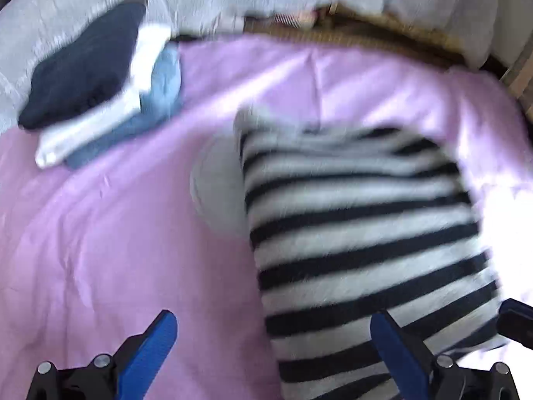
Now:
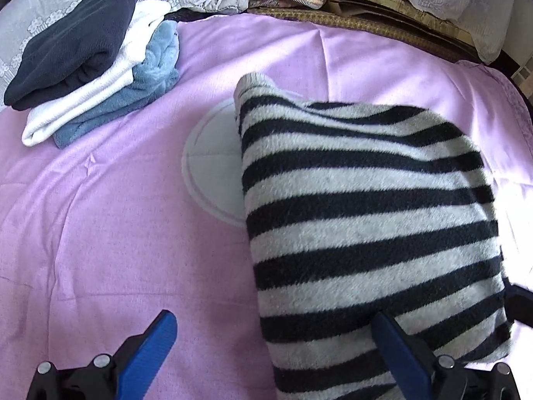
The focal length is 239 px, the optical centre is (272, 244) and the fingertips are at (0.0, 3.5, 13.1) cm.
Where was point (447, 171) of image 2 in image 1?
[427, 183]
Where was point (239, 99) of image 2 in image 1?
[238, 132]
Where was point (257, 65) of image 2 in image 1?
[254, 91]
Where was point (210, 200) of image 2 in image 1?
[217, 218]
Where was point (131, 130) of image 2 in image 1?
[142, 154]
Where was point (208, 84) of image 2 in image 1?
[210, 110]
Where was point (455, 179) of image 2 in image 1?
[434, 190]
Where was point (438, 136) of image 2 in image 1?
[418, 151]
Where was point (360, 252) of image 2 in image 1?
[346, 259]
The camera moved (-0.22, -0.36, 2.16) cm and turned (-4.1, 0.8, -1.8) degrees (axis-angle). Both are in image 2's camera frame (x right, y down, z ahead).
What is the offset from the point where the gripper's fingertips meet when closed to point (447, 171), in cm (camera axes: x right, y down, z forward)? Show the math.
Match in image 1: (427, 183)
Lens distortion: too large to triangulate
Estimated depth ≈ 14.4 cm
Right of the camera ≈ 13.9 cm
Down from the camera ≈ -5.8 cm
Offset = (right, down, depth) - fingertips = (13.9, -5.8, 14.4) - (0.0, 3.5, 13.1) = (13.9, -9.3, 1.3) cm
Between the fingers? no
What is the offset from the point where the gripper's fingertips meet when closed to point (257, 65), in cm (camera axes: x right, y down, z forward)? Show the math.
Match in image 1: (254, 91)
Lens distortion: too large to triangulate
Estimated depth ≈ 22.2 cm
Right of the camera ≈ -1.7 cm
Down from the camera ≈ -21.0 cm
Offset = (right, down, depth) - fingertips = (-1.7, -21.0, 22.2) - (0.0, 3.5, 13.1) = (-1.7, -24.5, 9.1) cm
Between the fingers? no
